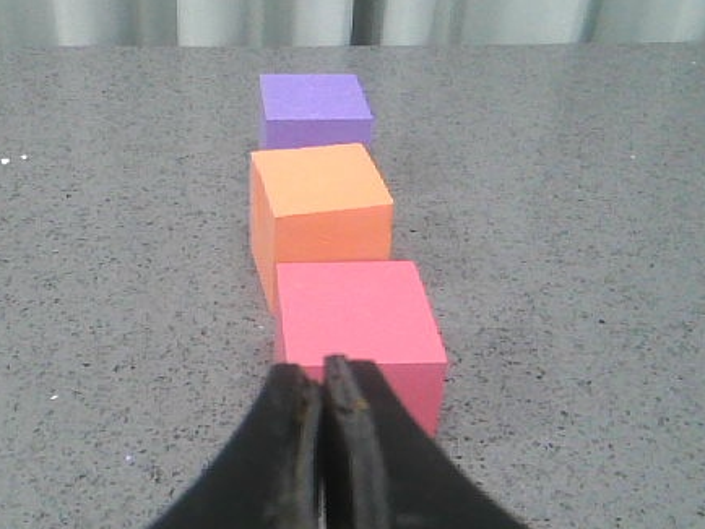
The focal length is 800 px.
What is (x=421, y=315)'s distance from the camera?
319 mm

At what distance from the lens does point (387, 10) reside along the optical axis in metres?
0.662

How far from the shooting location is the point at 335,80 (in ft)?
1.580

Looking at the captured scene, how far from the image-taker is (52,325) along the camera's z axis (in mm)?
380

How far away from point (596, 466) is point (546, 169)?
242 millimetres

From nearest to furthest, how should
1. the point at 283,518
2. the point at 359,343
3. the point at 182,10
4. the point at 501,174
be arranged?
the point at 283,518 → the point at 359,343 → the point at 501,174 → the point at 182,10

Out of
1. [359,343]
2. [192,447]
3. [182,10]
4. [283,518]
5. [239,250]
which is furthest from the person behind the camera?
[182,10]

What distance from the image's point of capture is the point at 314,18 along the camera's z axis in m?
0.647

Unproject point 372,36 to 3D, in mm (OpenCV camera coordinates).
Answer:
(17, -196, 682)

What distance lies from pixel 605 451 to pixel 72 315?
25.3 centimetres

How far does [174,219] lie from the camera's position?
1.497ft

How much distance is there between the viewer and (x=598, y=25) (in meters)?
0.742

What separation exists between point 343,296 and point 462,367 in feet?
0.297

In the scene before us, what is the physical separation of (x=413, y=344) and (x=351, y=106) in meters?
0.195

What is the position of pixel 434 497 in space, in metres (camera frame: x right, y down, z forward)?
(0.008, 0.022, 0.076)

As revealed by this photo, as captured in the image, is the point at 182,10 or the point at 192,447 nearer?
the point at 192,447

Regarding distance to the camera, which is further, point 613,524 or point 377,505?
point 613,524

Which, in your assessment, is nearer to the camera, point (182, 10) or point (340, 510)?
point (340, 510)

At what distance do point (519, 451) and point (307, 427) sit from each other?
275 mm

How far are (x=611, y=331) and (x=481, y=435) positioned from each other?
0.105 metres

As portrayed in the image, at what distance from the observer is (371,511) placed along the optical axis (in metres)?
0.074

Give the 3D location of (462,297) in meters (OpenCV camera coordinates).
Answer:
(0.058, 0.017, 0.425)

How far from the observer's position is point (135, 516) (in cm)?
30.6
